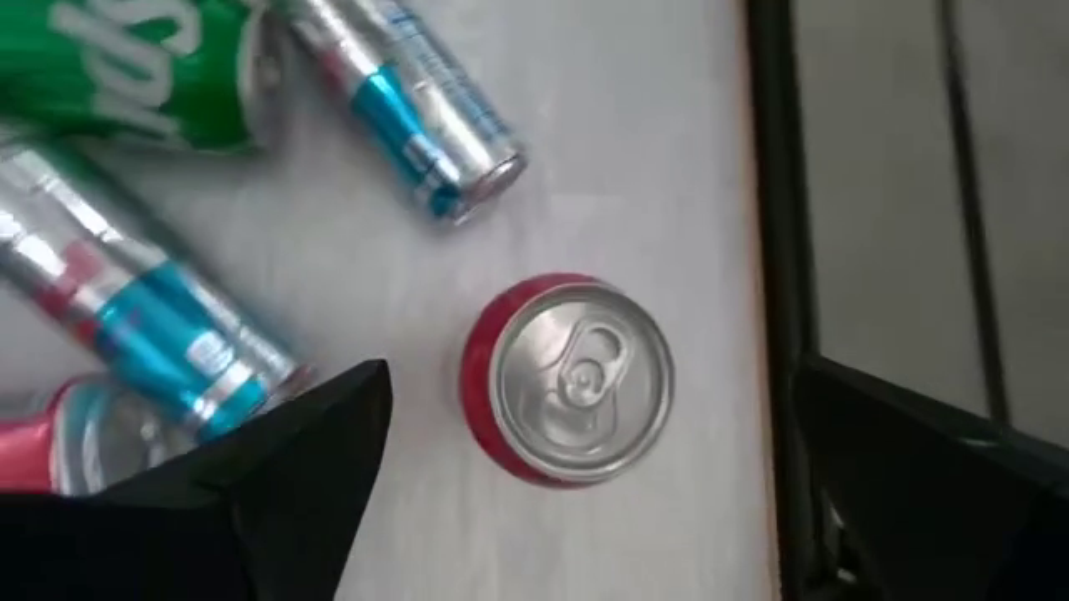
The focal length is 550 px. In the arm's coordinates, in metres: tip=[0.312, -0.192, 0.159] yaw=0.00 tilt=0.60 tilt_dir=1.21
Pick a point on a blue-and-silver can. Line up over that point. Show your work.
Blue-and-silver can: pixel (403, 84)
Going straight down, the gripper lands at: (532, 397)
Offset right in the picture ≈ -0.041 m
Offset up in the picture ≈ 0.129 m
Picture right, in the arm's axes = (cos(yaw), sin(yaw)) = (cos(0.00), sin(0.00)) = (1.000, 0.000)
Picture up, in the arm's axes = (-sin(yaw), cos(yaw)) = (0.000, 1.000)
Move = offset right * picture right + offset up * picture up = -0.041 * (1.000, 0.000) + 0.129 * (0.000, 1.000) = (-0.041, 0.129) m
Target = tip + move = (0.312, -0.192) + (-0.041, 0.129) = (0.271, -0.063) m
Length of the move = sqrt((-0.041)^2 + 0.129^2) = 0.135 m
Lined up already (within 0.02 m)? 0.135 >= 0.02, so no
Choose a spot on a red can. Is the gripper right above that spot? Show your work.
Red can: pixel (565, 366)
Going straight down, the gripper lands at: (532, 397)
Offset right in the picture ≈ 0.010 m
Offset up in the picture ≈ 0.009 m
Picture right, in the arm's axes = (cos(yaw), sin(yaw)) = (cos(0.00), sin(0.00)) = (1.000, 0.000)
Picture up, in the arm's axes = (-sin(yaw), cos(yaw)) = (0.000, 1.000)
Move = offset right * picture right + offset up * picture up = 0.010 * (1.000, 0.000) + 0.009 * (0.000, 1.000) = (0.010, 0.009) m
Target = tip + move = (0.312, -0.192) + (0.010, 0.009) = (0.322, -0.183) m
Length of the move = sqrt(0.010^2 + 0.009^2) = 0.013 m
Lined up (within 0.02 m)? 0.013 < 0.02, so yes
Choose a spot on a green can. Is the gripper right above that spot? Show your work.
Green can: pixel (154, 72)
Going straight down, the gripper lands at: (532, 397)
Offset right in the picture ≈ -0.127 m
Offset up in the picture ≈ 0.113 m
Picture right, in the arm's axes = (cos(yaw), sin(yaw)) = (cos(0.00), sin(0.00)) = (1.000, 0.000)
Picture up, in the arm's axes = (-sin(yaw), cos(yaw)) = (0.000, 1.000)
Move = offset right * picture right + offset up * picture up = -0.127 * (1.000, 0.000) + 0.113 * (0.000, 1.000) = (-0.127, 0.113) m
Target = tip + move = (0.312, -0.192) + (-0.127, 0.113) = (0.185, -0.079) m
Length of the move = sqrt((-0.127)^2 + 0.113^2) = 0.170 m
Lined up (within 0.02 m)? 0.170 >= 0.02, so no
